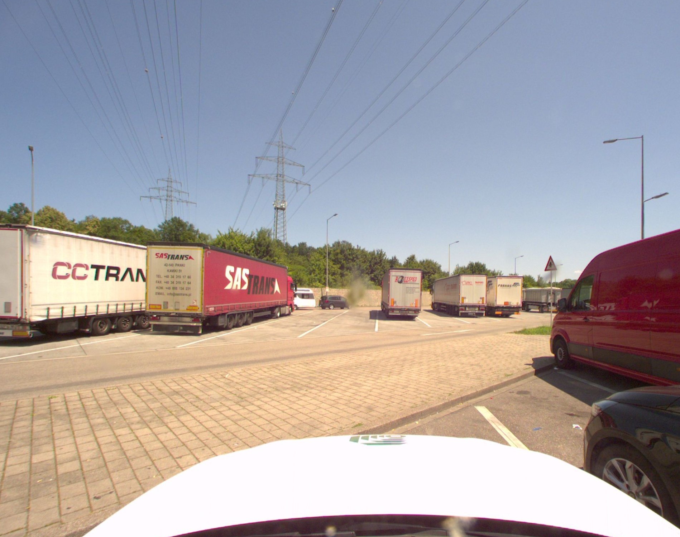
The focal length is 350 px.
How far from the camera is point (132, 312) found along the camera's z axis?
17334 millimetres

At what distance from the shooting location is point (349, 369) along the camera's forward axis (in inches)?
282

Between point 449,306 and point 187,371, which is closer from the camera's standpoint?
point 187,371

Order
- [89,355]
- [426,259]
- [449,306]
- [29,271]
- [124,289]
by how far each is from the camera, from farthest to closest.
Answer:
[426,259]
[449,306]
[124,289]
[29,271]
[89,355]

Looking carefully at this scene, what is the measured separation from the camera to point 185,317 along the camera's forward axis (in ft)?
56.3

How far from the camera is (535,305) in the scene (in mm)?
45268

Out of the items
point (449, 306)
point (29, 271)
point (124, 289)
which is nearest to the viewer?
point (29, 271)

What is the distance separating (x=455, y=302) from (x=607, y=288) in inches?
1060

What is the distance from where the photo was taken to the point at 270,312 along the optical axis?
2594 centimetres

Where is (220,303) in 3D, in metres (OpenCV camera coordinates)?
(-5.62, 1.69, 17.22)

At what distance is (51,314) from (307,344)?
29.8ft

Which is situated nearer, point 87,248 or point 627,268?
point 627,268

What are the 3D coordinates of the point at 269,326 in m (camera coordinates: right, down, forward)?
(-3.99, 3.36, 20.50)

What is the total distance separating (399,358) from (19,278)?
12428 mm

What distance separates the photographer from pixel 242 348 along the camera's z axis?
12.0 metres

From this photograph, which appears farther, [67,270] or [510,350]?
[67,270]

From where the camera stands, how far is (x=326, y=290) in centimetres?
4955

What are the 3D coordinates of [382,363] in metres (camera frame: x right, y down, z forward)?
(1.03, 2.19, 7.94)

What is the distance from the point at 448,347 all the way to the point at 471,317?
911 inches

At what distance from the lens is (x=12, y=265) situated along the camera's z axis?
1259 centimetres

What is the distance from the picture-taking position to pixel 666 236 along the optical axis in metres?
4.65

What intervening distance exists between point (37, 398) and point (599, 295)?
30.5ft

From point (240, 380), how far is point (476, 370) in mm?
4631
